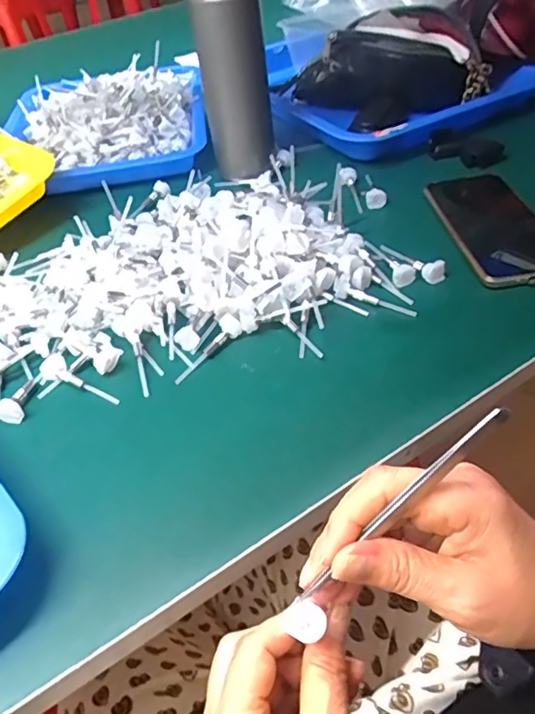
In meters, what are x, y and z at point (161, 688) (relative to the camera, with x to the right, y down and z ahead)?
(-0.094, 0.292, 0.483)

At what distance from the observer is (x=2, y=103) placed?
87.2 centimetres

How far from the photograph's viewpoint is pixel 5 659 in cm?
28.1

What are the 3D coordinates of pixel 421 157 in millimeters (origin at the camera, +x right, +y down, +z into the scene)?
(163, -210, 589)

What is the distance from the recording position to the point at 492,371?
15.00 inches

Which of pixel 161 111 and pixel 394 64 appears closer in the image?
pixel 394 64

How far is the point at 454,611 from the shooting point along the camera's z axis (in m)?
0.227

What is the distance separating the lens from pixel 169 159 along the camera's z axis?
2.032 ft

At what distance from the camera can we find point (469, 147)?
57.1cm

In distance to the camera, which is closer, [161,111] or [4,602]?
[4,602]

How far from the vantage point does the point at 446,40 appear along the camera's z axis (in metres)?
0.624

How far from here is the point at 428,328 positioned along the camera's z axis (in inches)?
16.42

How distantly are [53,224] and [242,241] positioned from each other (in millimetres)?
287

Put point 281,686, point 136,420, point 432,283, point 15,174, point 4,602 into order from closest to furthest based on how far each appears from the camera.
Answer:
point 281,686 < point 4,602 < point 136,420 < point 432,283 < point 15,174

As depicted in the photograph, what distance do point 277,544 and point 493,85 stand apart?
0.571 meters

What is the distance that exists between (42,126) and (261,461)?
578mm

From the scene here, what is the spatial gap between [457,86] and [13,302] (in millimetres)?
512

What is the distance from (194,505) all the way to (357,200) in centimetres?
35.9

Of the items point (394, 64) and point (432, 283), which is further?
point (394, 64)

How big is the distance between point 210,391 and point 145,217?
239mm

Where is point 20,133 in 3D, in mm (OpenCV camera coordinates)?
(-322, -291, 732)

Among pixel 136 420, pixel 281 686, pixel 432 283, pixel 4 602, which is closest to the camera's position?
pixel 281 686

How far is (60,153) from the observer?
654 mm
